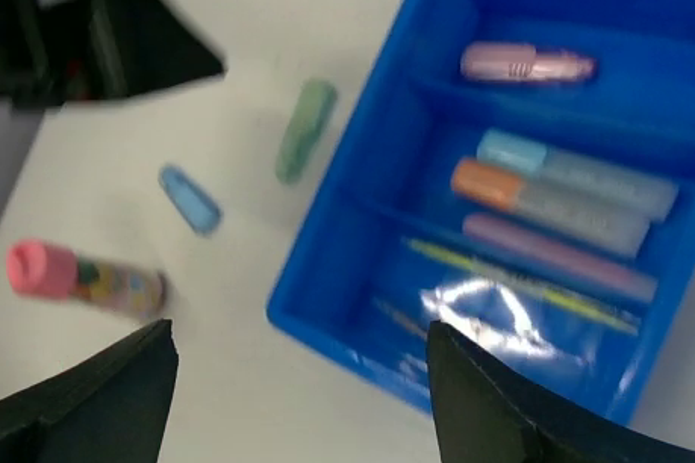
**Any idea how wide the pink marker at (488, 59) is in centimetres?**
2.4 centimetres.

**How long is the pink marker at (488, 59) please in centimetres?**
8.3 centimetres.

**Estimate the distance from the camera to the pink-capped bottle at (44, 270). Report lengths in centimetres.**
41.1 centimetres.

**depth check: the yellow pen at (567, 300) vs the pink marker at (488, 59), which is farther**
The pink marker.

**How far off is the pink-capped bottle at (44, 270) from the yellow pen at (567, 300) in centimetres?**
34.1 centimetres.

